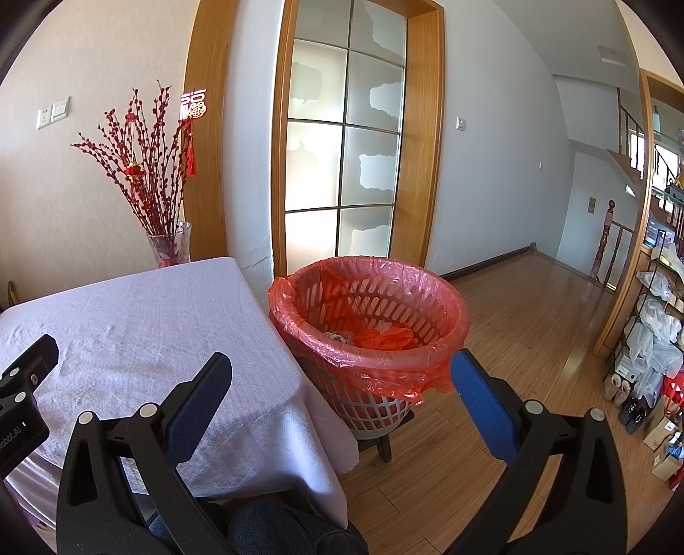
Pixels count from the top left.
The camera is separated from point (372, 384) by 0.3 m.
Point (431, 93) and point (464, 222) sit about 1.0 m from each other.
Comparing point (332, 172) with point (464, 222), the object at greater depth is point (464, 222).
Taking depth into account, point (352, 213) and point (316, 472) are 1.5 m apart.
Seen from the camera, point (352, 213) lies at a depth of 1.6 m.
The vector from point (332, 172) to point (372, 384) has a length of 1.4 m.
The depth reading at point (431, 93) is 1.3 m.
